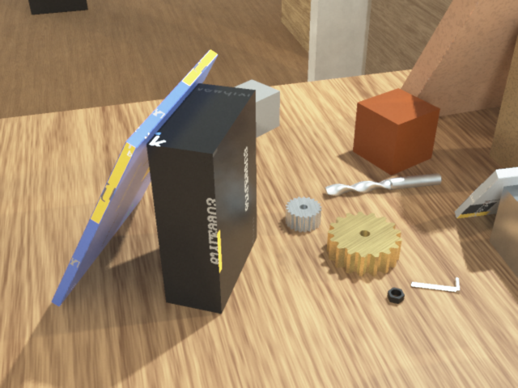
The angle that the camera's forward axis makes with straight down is 55 degrees.
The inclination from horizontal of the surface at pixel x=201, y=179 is 90 degrees.
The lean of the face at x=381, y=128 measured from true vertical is 0 degrees.
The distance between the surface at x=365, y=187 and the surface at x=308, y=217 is 7.0 cm.
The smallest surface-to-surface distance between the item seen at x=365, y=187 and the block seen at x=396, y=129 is 1.4 cm.
